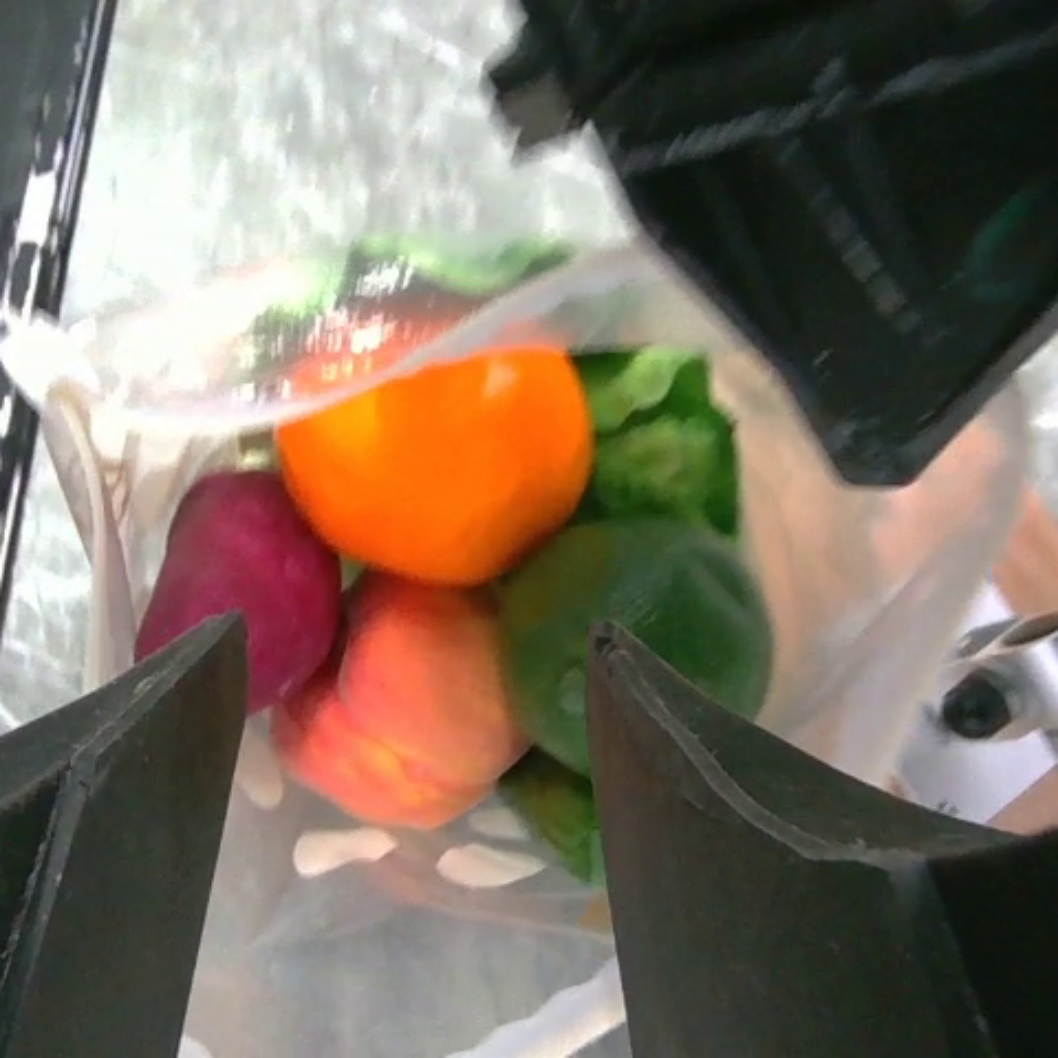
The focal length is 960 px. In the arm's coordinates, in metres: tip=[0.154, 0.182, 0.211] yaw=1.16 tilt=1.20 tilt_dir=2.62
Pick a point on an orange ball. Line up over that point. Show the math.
Orange ball: pixel (441, 463)
Spot straight below the gripper: (315, 723)
Offset right in the picture ≈ 0.017 m
Offset up in the picture ≈ 0.050 m
Picture right, in the arm's axes = (cos(yaw), sin(yaw)) = (cos(1.16), sin(1.16)) = (0.399, 0.917)
Picture up, in the arm's axes = (-sin(yaw), cos(yaw)) = (-0.917, 0.399)
Move = offset right × picture right + offset up × picture up = 0.017 × (0.399, 0.917) + 0.050 × (-0.917, 0.399) = (-0.039, 0.036) m
Goal = tip + move = (0.154, 0.182) + (-0.039, 0.036) = (0.115, 0.218) m
Length of the move = √((-0.039)² + 0.036²) = 0.053 m
Lined up before moving (within 0.02 m)? 0.053 ≥ 0.02, so no
